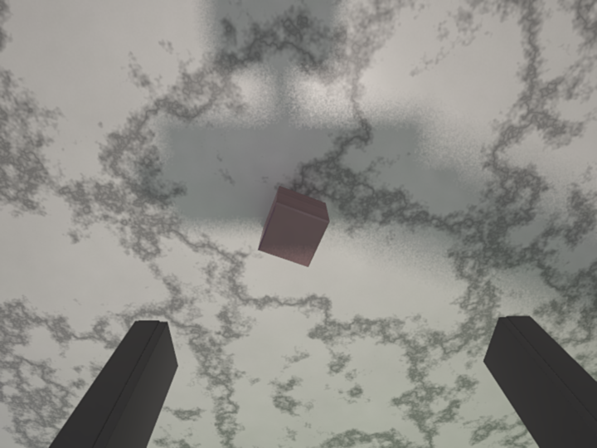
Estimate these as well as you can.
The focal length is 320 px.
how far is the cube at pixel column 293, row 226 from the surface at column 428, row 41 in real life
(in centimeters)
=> 10.3 cm.
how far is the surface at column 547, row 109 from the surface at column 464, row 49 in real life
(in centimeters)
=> 5.2 cm.
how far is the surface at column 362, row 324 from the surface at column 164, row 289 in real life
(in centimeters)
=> 12.8 cm.
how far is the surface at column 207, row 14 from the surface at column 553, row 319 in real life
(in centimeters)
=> 26.4 cm.
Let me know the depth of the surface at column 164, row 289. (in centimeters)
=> 19.6 cm.
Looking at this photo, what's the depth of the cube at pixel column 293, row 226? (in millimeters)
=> 149 mm.
